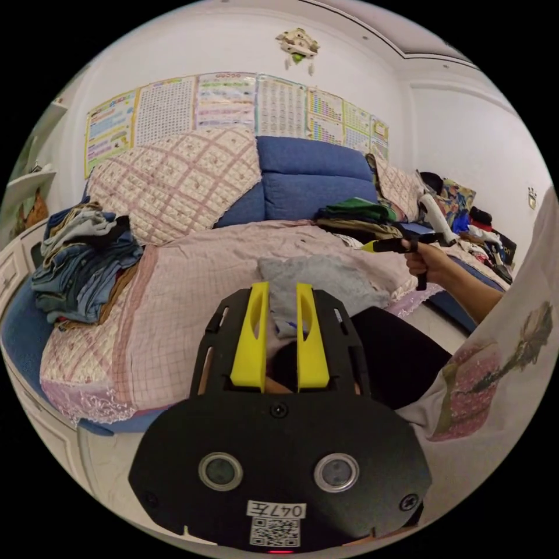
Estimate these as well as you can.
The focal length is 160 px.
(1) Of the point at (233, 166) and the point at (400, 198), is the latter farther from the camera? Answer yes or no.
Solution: yes
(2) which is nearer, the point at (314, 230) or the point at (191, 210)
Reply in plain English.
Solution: The point at (191, 210).
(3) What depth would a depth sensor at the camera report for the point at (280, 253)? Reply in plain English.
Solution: It's about 5.5 feet away.
